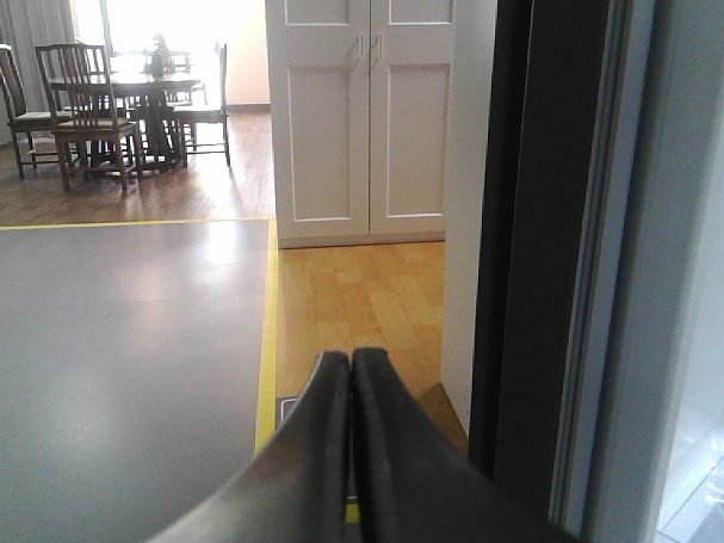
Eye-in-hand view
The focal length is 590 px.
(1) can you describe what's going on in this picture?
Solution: it's an indoor view with a smooth grey surface edged in yellow on the left and light wood flooring beside it. a white double door with panels stands in the middle, and a dark wooden table with chairs sits by a bright window at the back left. dark gripper fingers poke in from the bottom, and there's a tall black and grey upright on the right.
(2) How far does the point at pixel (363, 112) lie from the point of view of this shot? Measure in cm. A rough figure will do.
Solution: 274 cm
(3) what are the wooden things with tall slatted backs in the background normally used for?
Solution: they're chairs, so they're normally used for sitting on.
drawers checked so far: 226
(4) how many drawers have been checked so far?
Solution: 226 drawers have been checked so far.
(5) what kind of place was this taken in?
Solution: indoors, in a room with wood flooring
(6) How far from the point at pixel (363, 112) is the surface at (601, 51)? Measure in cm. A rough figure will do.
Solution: 259 cm
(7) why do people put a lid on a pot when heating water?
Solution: it keeps the heat in so the water boils faster.
